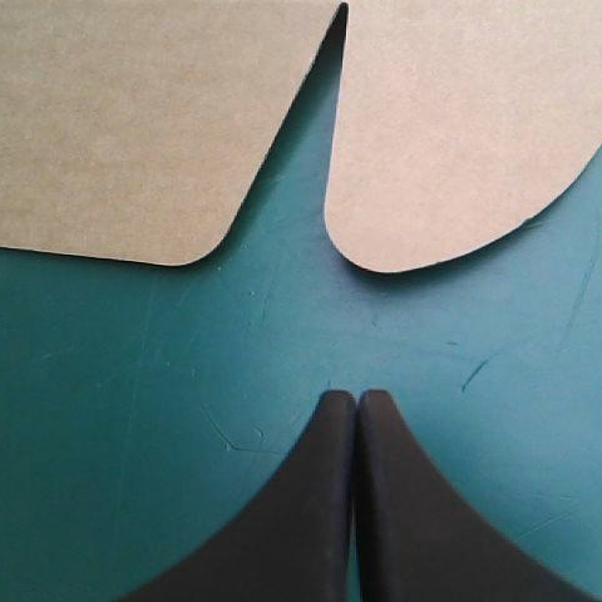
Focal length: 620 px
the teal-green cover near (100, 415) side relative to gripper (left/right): Left
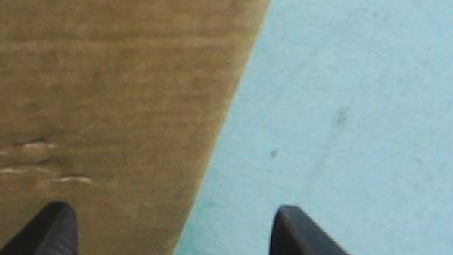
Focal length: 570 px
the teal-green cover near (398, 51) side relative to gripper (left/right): Right
